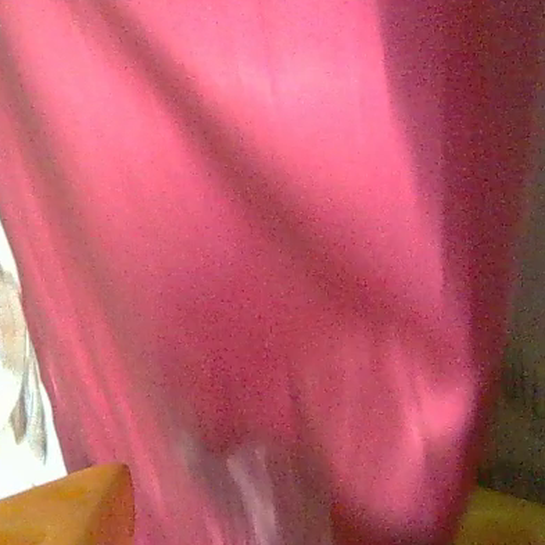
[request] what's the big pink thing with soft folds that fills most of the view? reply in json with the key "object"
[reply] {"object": "cloth"}
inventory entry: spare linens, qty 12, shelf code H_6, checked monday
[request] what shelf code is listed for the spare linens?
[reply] shelf code H_6
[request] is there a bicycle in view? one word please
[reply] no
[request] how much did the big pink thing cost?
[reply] i can't tell what it cost from a photo.
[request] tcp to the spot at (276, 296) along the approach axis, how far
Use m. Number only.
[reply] 0.026
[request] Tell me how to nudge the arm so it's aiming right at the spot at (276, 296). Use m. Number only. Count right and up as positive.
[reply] 0.007, 0.024
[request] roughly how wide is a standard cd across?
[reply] a standard cd is about 12 cm across.
